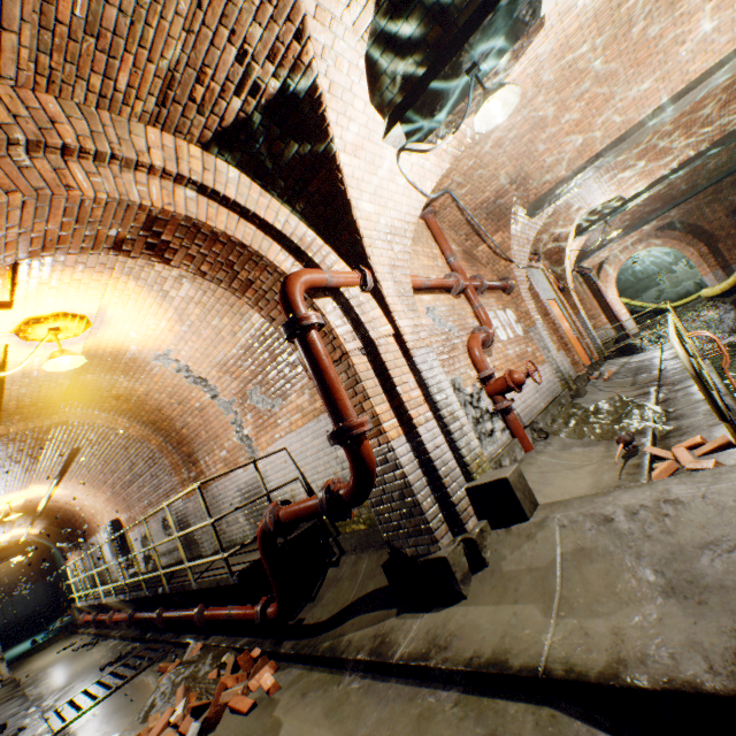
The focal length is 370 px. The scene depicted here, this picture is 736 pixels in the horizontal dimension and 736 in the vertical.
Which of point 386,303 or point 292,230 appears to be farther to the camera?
point 386,303

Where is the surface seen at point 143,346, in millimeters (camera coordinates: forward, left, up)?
(5828, 3561, 337)

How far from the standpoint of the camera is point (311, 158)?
3.52 meters

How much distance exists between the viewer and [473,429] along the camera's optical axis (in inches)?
184

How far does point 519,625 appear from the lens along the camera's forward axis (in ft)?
8.75

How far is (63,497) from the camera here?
42.5ft

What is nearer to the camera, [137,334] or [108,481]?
[137,334]

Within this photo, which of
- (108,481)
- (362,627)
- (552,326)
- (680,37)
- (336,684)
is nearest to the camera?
(336,684)

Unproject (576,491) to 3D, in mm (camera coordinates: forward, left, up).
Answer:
(3855, -2187, -1295)

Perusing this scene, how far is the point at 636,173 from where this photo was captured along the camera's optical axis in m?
9.49

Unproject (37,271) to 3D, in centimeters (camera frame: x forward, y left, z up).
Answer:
(373, 335, 97)

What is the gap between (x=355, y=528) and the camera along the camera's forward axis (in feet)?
17.0

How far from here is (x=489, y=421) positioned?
5043 mm

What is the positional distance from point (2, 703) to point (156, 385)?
7422 mm

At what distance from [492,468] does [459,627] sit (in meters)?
1.83

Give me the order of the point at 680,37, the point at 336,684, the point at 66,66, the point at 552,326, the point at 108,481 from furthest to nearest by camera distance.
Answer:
the point at 108,481 > the point at 552,326 > the point at 680,37 > the point at 336,684 > the point at 66,66

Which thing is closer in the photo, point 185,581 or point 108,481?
point 185,581

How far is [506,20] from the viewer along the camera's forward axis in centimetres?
315

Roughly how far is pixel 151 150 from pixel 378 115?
211 centimetres

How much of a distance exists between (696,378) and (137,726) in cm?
661

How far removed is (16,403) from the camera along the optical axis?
6.00 meters

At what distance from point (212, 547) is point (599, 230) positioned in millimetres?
16310

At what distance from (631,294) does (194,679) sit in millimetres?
32171
